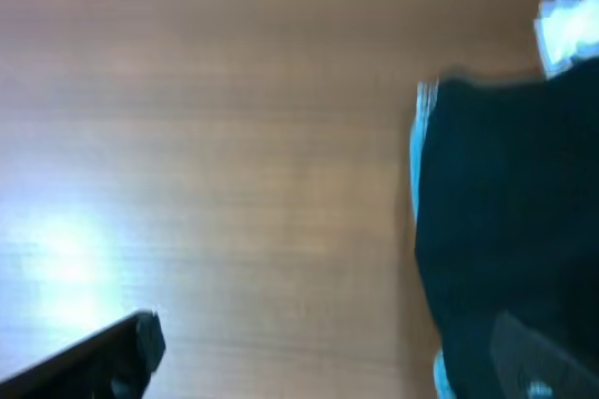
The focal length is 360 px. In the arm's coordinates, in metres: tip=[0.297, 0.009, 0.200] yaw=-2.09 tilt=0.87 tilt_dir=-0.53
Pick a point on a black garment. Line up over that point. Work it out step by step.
Black garment: pixel (552, 188)
Spot straight below the gripper: (324, 354)
Error right in the image: about 0.208 m
Error up in the image: about 0.141 m
Image right, in the arm's axes = (cos(yaw), sin(yaw)) = (cos(-2.09), sin(-2.09)) = (-0.496, -0.868)
Image up, in the arm's axes = (-sin(yaw), cos(yaw)) = (0.868, -0.496)
Move = error right * image right + error up * image up = 0.208 * (-0.496, -0.868) + 0.141 * (0.868, -0.496) = (0.019, -0.250) m
New position = tip + move = (0.297, 0.009) + (0.019, -0.250) = (0.316, -0.241) m
Distance to move = sqrt(0.019^2 + (-0.250)^2) = 0.251 m
Lined up before moving (within 0.02 m)? 0.251 >= 0.02, so no
